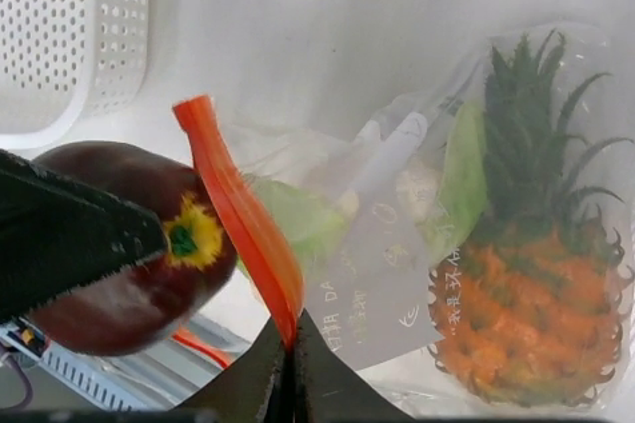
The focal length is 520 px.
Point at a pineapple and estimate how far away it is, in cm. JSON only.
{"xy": [527, 295], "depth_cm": 32.2}
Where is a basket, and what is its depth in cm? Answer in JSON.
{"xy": [11, 48], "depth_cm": 43.5}
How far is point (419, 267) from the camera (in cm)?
32.7
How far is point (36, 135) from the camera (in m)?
0.36
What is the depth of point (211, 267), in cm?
16.8
